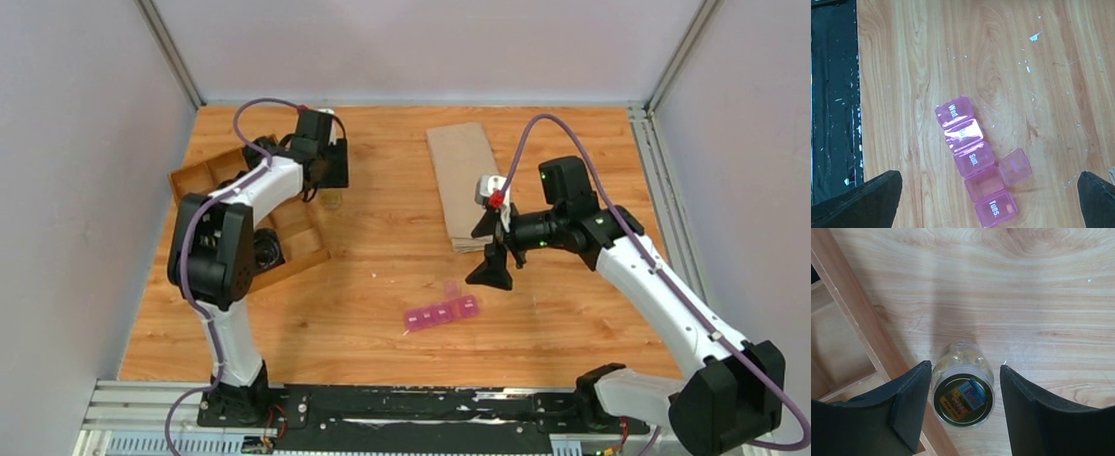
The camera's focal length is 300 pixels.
Estimate the straight-line distance from the gripper tips to the black base rail at x=811, y=111. Measure in centimeters.
Answer: 32.5
Estimate the straight-line distance from the gripper tips to the containers at x=977, y=162. Measure in centimeters.
Answer: 16.8
